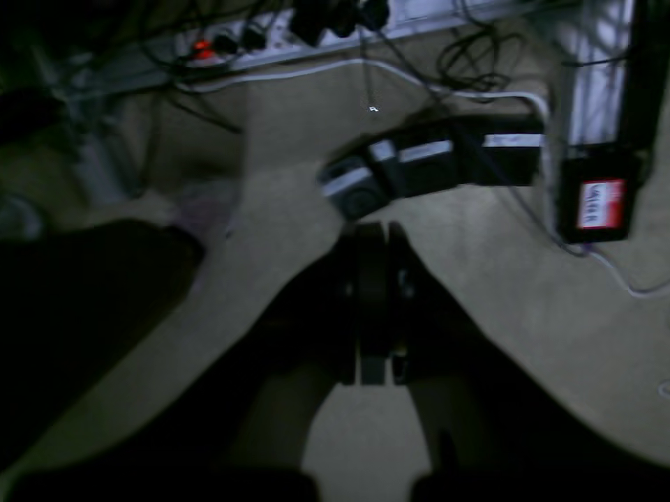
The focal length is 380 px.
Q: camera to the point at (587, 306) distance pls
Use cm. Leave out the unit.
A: 31.2
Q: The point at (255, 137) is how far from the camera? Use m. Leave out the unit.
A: 0.287
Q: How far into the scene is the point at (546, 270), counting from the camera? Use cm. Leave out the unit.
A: 30.4
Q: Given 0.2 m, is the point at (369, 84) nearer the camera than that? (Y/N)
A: N
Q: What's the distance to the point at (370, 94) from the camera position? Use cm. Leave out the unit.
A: 25.8
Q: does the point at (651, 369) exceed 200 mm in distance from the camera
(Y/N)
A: Y
